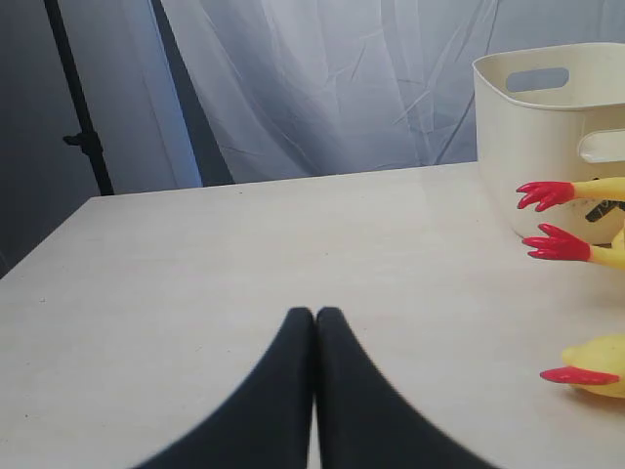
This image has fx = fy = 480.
Prompt: Depth estimate for the black stand pole near (83, 117), please.
Response: 78.4 cm, roughly.

Prompt: how far pixel (418, 400) from the black stand pole near (83, 117)
Response: About 69.1 cm, straight-line.

Prompt: Which object has the greater depth, pixel (307, 228) or pixel (581, 219)?
Response: Pixel (307, 228) is deeper.

Prompt: Can you tell how far pixel (447, 74) is from the camera?
Response: About 75.7 cm.

Prompt: What is the distance between the camera and pixel (399, 48)?
Response: About 75.0 cm.

